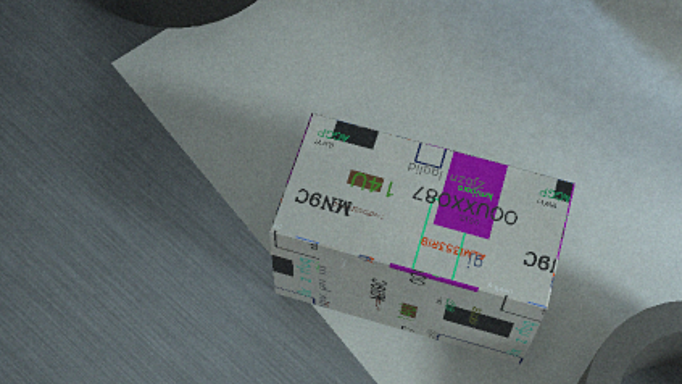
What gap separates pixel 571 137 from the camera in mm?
592

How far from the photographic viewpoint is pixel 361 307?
53.5cm

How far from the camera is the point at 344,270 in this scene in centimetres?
50.2

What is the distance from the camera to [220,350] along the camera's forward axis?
0.541 metres

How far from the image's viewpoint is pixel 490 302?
48.5 centimetres

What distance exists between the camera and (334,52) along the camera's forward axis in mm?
613

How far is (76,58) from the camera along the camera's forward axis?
2.000ft
